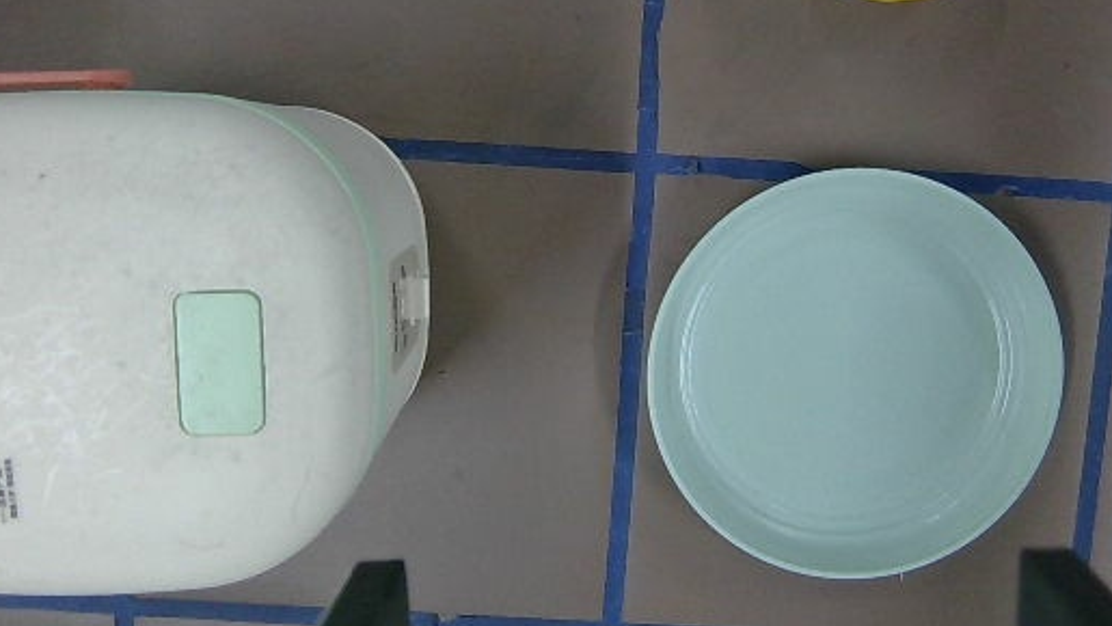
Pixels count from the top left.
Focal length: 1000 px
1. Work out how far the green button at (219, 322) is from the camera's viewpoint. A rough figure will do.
0.31 metres.
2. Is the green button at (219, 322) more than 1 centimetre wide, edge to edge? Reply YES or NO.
YES.
